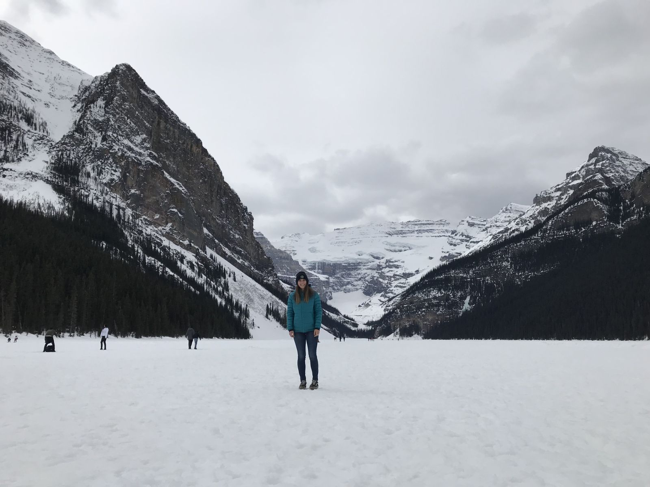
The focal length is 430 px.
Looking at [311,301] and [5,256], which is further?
[5,256]

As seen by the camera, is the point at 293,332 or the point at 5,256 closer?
the point at 293,332

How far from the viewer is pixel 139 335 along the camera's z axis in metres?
76.8

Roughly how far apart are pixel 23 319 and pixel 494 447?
7025 centimetres

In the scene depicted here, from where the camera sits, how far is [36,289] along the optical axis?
211ft

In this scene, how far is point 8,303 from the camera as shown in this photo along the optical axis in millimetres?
58375

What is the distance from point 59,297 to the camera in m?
65.6

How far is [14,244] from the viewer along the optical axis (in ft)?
241

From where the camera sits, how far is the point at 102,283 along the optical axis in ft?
257

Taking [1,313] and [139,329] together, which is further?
[139,329]

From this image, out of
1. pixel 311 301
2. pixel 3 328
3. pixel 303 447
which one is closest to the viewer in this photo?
pixel 303 447

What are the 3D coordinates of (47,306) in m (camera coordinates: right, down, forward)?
(-41.50, 9.38, 64.12)

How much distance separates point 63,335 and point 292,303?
213ft

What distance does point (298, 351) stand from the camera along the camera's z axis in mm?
11883

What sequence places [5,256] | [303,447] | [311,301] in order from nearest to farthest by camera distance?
[303,447] < [311,301] < [5,256]

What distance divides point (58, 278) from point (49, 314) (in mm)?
8250

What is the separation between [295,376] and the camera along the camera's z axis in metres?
15.7

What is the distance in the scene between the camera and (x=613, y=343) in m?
67.3

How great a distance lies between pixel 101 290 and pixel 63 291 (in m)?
6.22

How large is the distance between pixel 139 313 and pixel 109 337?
10.5m

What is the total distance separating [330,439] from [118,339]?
66.3 m

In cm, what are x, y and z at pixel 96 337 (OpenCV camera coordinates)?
(-3512, 1448, 6606)

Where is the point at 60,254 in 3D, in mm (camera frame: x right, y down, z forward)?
(-48505, 2047, 78625)
